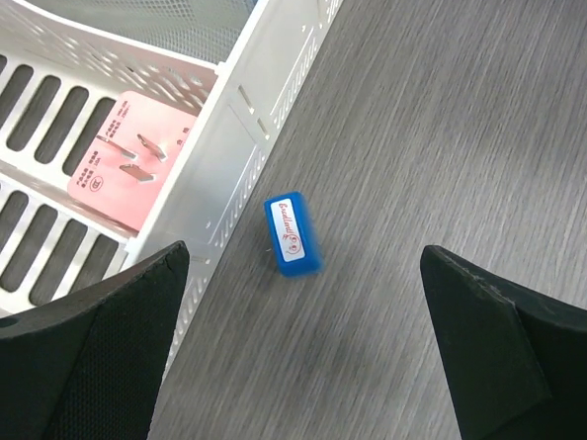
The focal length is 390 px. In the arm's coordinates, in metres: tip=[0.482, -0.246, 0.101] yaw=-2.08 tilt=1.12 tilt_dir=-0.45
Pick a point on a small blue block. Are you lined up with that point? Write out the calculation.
Small blue block: pixel (297, 251)
Spot straight below the gripper: (320, 262)
Offset right in the picture ≈ -0.010 m
Offset up in the picture ≈ 0.005 m
Picture right, in the arm's axes = (cos(yaw), sin(yaw)) = (cos(-2.08), sin(-2.08)) = (-0.487, -0.873)
Picture up, in the arm's axes = (-sin(yaw), cos(yaw)) = (0.873, -0.487)
Move = offset right × picture right + offset up × picture up = -0.010 × (-0.487, -0.873) + 0.005 × (0.873, -0.487) = (0.009, 0.006) m
Target = tip + move = (0.482, -0.246) + (0.009, 0.006) = (0.491, -0.240) m
Distance to move = √(0.009² + 0.006²) = 0.011 m
Lined up (within 0.02 m)? 0.011 < 0.02, so yes
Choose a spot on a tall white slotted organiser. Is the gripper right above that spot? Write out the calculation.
Tall white slotted organiser: pixel (240, 98)
Spot straight below the gripper: (320, 262)
Offset right in the picture ≈ -0.033 m
Offset up in the picture ≈ 0.074 m
Picture right, in the arm's axes = (cos(yaw), sin(yaw)) = (cos(-2.08), sin(-2.08)) = (-0.487, -0.873)
Picture up, in the arm's axes = (-sin(yaw), cos(yaw)) = (0.873, -0.487)
Move = offset right × picture right + offset up × picture up = -0.033 × (-0.487, -0.873) + 0.074 × (0.873, -0.487) = (0.081, -0.007) m
Target = tip + move = (0.482, -0.246) + (0.081, -0.007) = (0.563, -0.253) m
Distance to move = √(0.081² + (-0.007)²) = 0.081 m
Lined up (within 0.02 m)? 0.081 ≥ 0.02, so no
